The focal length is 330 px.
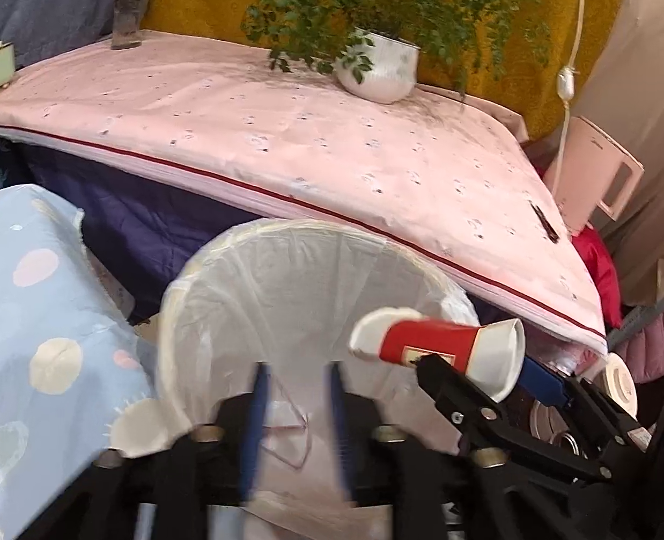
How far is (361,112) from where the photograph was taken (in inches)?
20.27

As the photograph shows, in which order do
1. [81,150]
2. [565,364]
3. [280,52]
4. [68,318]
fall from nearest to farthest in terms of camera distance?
[68,318] < [81,150] < [565,364] < [280,52]

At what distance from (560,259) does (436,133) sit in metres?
0.31

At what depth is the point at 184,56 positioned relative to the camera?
60.8cm

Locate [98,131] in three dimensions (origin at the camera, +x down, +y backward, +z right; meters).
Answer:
(-0.170, -0.293, -0.270)

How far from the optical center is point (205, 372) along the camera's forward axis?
0.27m

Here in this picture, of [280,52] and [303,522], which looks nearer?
[303,522]

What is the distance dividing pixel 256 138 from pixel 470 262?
10.21 inches

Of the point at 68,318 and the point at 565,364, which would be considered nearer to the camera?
the point at 68,318

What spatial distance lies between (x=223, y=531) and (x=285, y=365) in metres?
0.27

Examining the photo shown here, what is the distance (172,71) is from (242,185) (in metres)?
0.43

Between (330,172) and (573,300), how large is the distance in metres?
0.31

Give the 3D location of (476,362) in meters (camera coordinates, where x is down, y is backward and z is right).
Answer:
(0.043, -0.144, 0.070)

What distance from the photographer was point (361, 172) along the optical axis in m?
0.35

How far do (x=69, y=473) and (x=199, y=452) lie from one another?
147 millimetres

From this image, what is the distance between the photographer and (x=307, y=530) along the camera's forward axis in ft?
0.43

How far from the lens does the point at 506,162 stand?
57.3 cm

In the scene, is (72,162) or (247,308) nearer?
(247,308)

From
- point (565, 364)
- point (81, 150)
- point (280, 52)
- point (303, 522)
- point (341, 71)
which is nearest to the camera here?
point (303, 522)

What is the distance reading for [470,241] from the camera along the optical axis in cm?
31.5

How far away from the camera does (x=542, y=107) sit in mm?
636

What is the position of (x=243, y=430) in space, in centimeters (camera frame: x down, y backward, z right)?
(4.5, -8.1, -2.4)

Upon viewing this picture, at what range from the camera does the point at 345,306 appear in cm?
35.9
